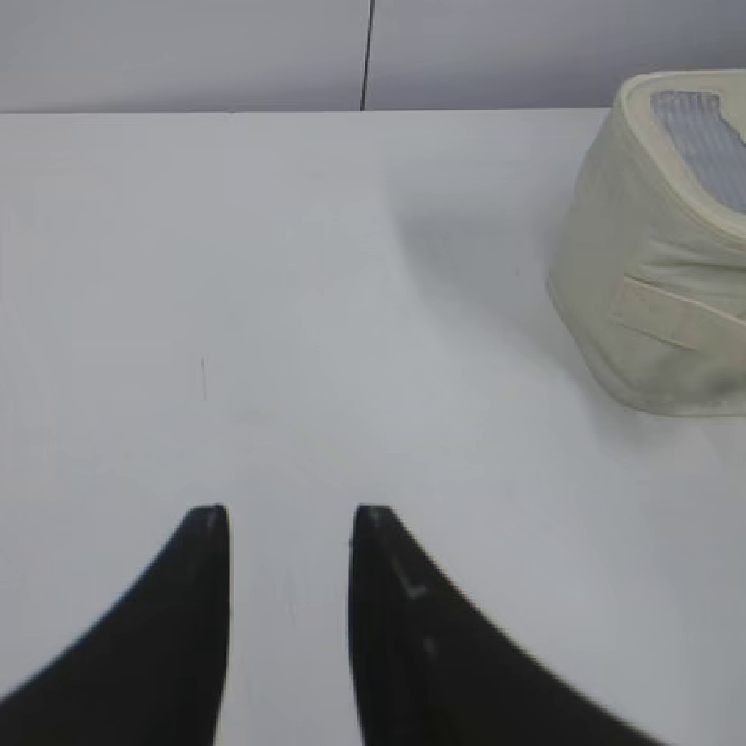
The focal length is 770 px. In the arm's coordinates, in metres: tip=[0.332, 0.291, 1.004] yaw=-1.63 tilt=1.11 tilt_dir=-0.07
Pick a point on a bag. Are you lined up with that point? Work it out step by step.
Bag: at (660, 282)
Spot straight below the gripper: below the image
Error right in the image ≈ 0.210 m
Error up in the image ≈ 0.255 m
Image right, in the arm's axes = (cos(yaw), sin(yaw)) = (cos(-1.63), sin(-1.63)) = (-0.059, -0.998)
Image up, in the arm's axes = (-sin(yaw), cos(yaw)) = (0.998, -0.059)
Move = error right × image right + error up × image up = 0.210 × (-0.059, -0.998) + 0.255 × (0.998, -0.059) = (0.242, -0.225) m
Goal = tip + move = (0.332, 0.291) + (0.242, -0.225) = (0.574, 0.066) m
Length of the move = √(0.242² + (-0.225)²) = 0.330 m
Lined up (within 0.02 m)? 0.330 ≥ 0.02, so no
